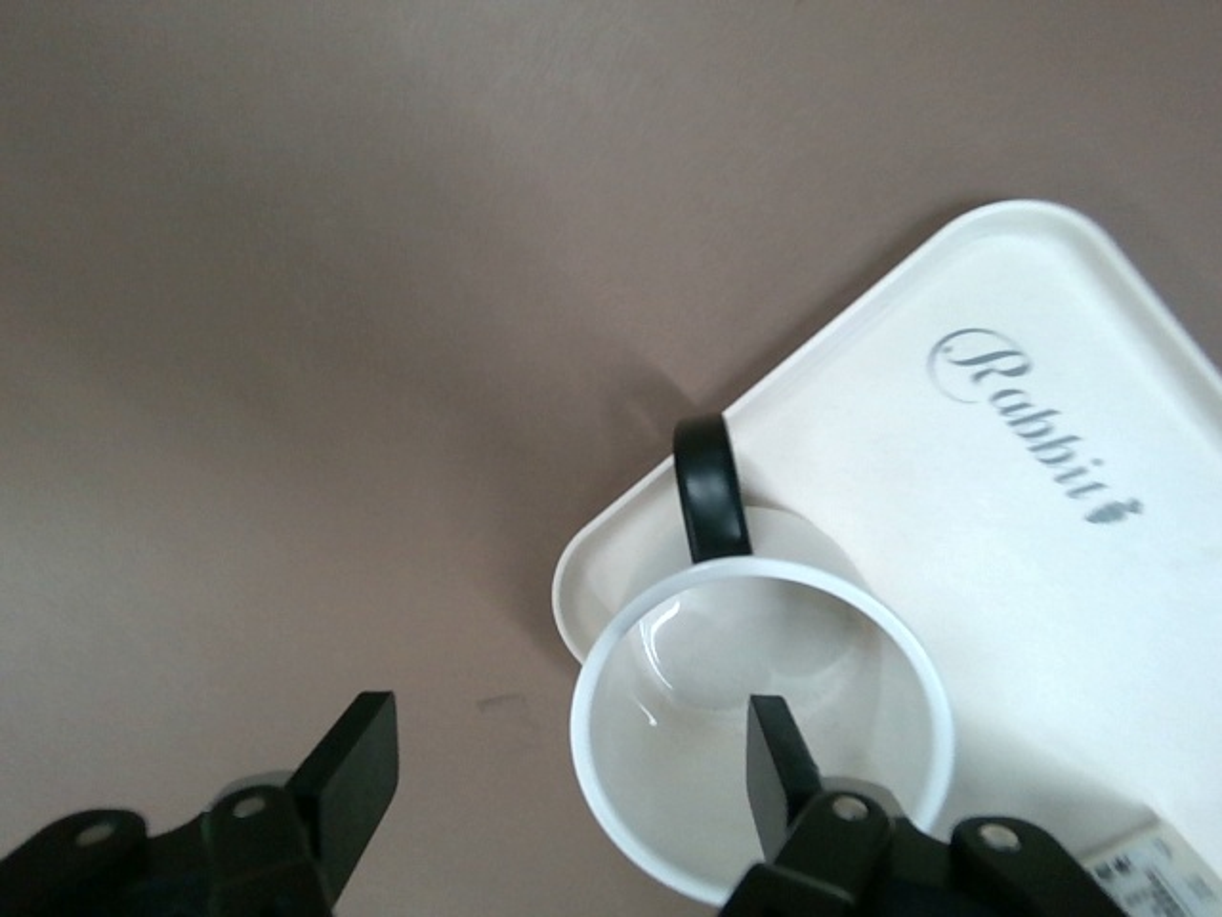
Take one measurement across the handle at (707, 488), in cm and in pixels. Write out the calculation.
Real span ≈ 1.6 cm
Edges: (678, 494), (738, 482)
Apparent span = √((738 - 678)² + (494 - 482)²) = 61 px
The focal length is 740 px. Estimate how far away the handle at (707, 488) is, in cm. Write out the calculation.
Distance from the camera = focal length × real span / apparent span = 740 × 1.6 / 61 = 19.4 cm
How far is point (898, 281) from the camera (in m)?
0.237
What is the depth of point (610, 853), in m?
0.293
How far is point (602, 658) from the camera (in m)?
0.186
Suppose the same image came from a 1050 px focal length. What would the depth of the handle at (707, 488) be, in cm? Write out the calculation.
Distance from the camera = focal length × real span / apparent span = 1050 × 1.6 / 61 = 27.5 cm
